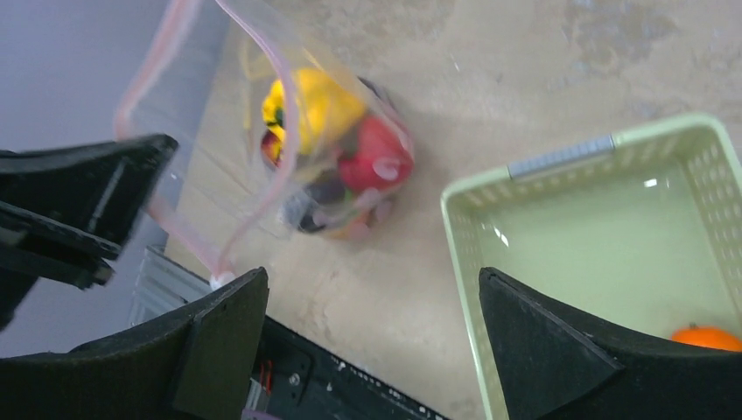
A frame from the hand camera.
To help someone find the yellow pepper near x=331, y=109, should I tell them to look right of the orange pumpkin near x=710, y=337 in the image?
=> No
If the yellow pepper near x=331, y=109 is pushed straight away from the orange pumpkin near x=710, y=337, which way does the yellow pepper near x=331, y=109 slide in the image, right or left?
=> Left
